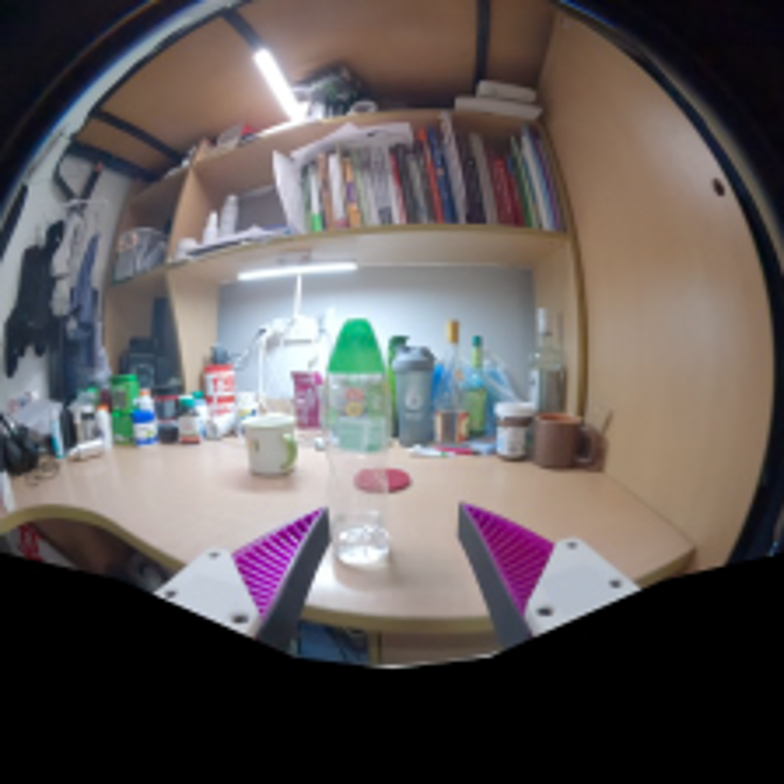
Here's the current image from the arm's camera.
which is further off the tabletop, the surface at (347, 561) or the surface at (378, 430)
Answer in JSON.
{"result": "surface at (378, 430)"}
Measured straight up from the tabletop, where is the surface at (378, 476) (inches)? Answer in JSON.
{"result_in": 3.6}
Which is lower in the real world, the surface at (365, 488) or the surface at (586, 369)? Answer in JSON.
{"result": "surface at (365, 488)"}
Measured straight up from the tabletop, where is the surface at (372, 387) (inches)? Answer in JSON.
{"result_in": 6.7}
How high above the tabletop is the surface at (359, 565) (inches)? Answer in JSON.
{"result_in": 0.0}
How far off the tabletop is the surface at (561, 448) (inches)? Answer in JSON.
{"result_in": 1.6}
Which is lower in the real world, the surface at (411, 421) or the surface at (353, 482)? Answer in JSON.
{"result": "surface at (411, 421)"}
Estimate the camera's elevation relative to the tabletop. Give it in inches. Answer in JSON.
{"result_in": 7.6}
